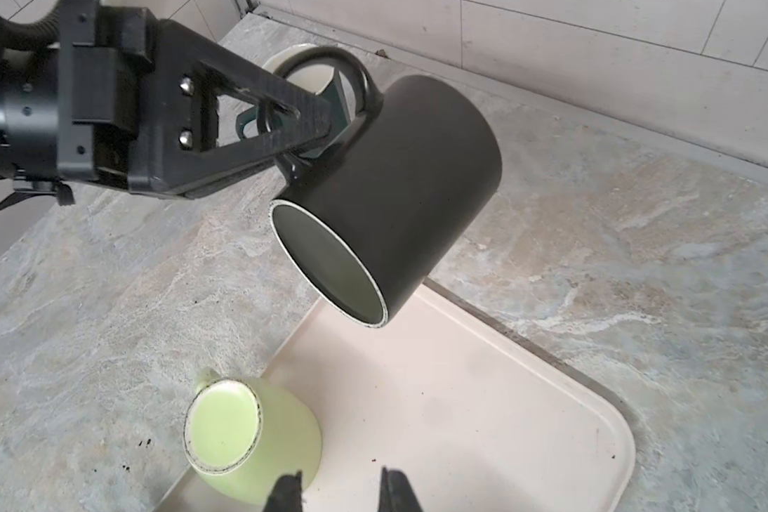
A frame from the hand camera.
- Between the black mug and the handle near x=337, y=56, which object is the farther one from the gripper's fingertips?
- the handle
- Which direction in the image should the tray near x=430, y=399 move to be in line with the gripper? Say right or left.
- left
- In camera depth, does carrying the tray near x=430, y=399 to the handle take it farther from the lens or closer to the lens?
- closer
- In screen terms, is the tray near x=430, y=399 up or down from the handle?
- down
